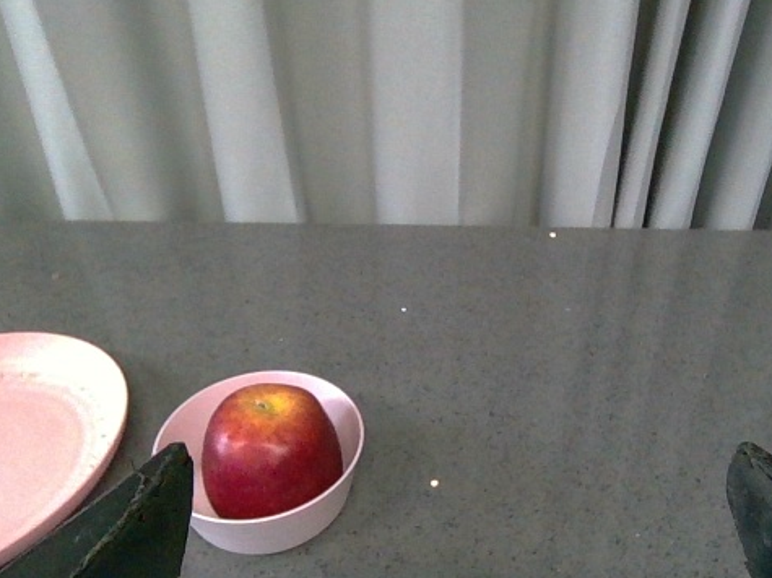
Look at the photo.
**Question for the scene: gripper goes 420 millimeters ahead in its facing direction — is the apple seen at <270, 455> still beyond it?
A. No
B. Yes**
A. No

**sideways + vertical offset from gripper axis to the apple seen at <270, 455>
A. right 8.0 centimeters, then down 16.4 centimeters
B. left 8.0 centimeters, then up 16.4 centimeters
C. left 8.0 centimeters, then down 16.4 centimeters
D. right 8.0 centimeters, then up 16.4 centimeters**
C. left 8.0 centimeters, then down 16.4 centimeters

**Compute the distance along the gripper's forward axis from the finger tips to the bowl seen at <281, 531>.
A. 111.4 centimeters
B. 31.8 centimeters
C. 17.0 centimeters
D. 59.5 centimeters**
C. 17.0 centimeters

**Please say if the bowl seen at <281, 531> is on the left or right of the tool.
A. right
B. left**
B. left

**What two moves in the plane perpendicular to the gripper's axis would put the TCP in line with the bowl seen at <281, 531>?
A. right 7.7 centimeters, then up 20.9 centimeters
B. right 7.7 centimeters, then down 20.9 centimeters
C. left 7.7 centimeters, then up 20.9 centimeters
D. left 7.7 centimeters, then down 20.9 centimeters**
D. left 7.7 centimeters, then down 20.9 centimeters

